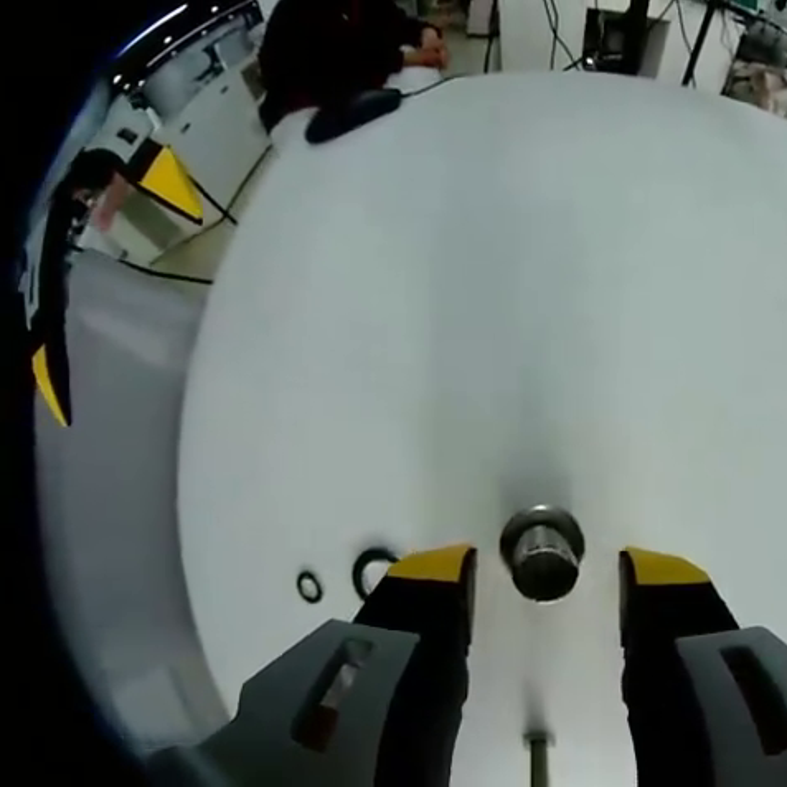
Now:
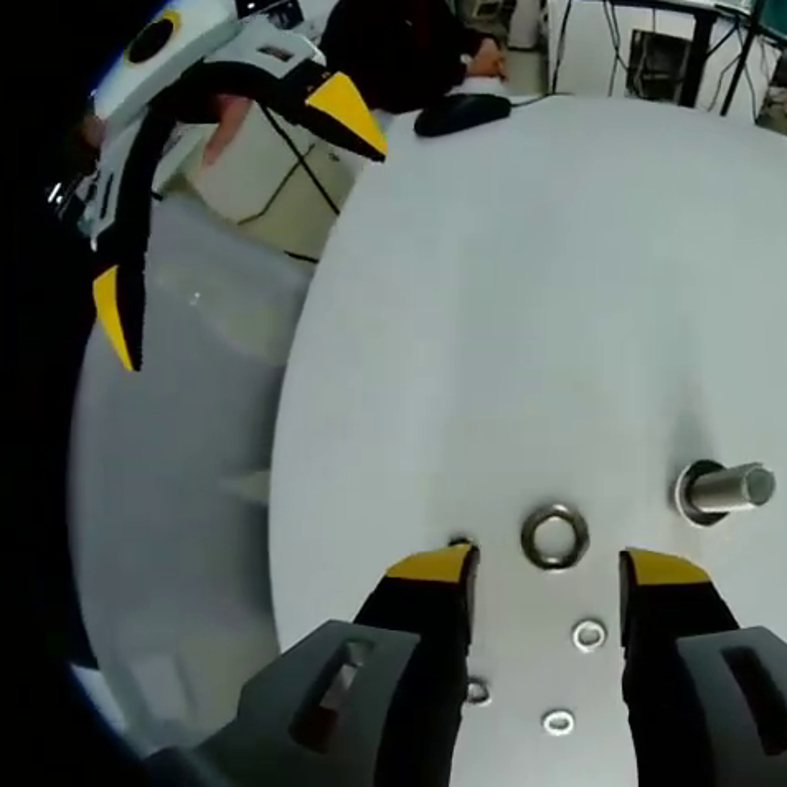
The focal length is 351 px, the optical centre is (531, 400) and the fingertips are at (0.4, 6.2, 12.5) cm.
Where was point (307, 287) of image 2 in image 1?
[202, 314]
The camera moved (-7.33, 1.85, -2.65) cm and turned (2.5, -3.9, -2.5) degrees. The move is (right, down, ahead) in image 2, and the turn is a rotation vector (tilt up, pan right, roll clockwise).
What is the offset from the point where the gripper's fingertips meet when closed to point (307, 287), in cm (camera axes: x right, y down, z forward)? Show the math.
Match in image 1: (202, 314)
Lens distortion: too large to triangulate
Depth by eye ≈ 23.6 cm
Right of the camera ≈ -18.5 cm
Down from the camera ≈ -9.3 cm
Offset = (right, down, depth) - fingertips = (-18.5, -9.3, 23.6) - (0.4, 6.2, 12.5) = (-18.9, -15.5, 11.1) cm
Is that point where the fingertips would close? no
